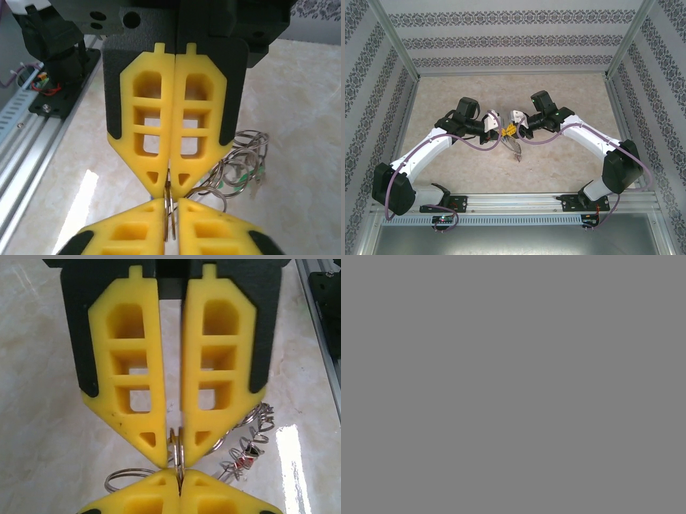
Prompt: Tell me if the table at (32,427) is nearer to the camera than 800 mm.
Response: yes

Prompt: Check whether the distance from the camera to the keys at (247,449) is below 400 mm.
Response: yes

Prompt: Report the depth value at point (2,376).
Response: Close to 381 mm.

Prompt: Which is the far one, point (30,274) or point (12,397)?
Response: It's point (30,274).

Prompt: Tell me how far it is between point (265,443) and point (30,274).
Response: They're about 537 mm apart.

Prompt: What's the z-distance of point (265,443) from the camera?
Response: Depth: 303 mm.

